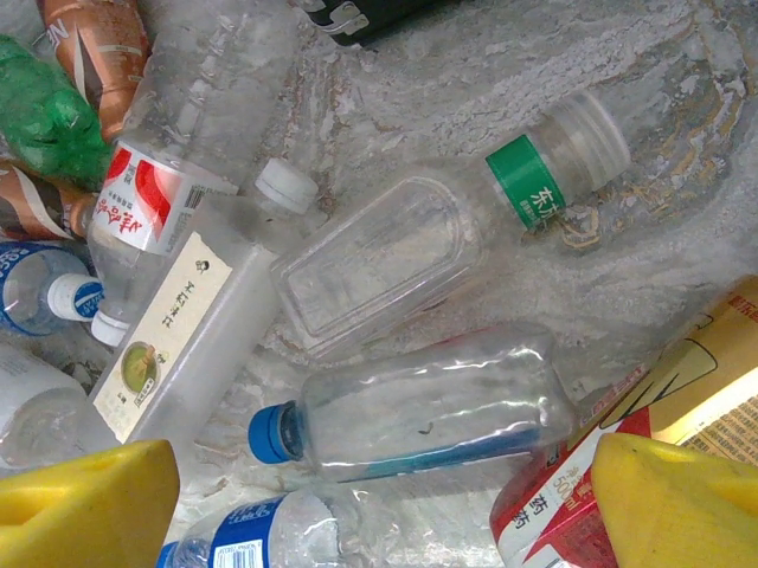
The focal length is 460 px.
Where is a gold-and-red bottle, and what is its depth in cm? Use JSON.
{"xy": [98, 38], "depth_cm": 28.7}
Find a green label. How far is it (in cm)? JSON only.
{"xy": [522, 174], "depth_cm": 18.6}
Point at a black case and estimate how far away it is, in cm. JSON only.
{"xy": [351, 23], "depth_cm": 23.2}
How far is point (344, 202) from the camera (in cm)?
27.0
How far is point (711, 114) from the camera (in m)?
0.20
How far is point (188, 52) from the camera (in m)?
0.32
